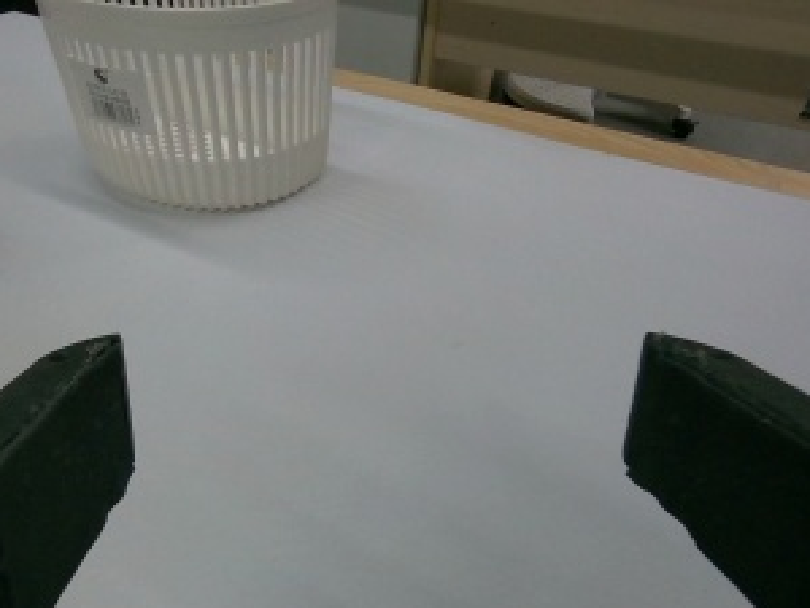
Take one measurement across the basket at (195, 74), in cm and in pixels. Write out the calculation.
Real size ≈ 13.1 cm
Edge pixels: (71, 105), (328, 105)
Size in the image = 328 − 71 = 257 px
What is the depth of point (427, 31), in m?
1.413
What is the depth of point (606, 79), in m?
1.303
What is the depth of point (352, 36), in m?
1.478
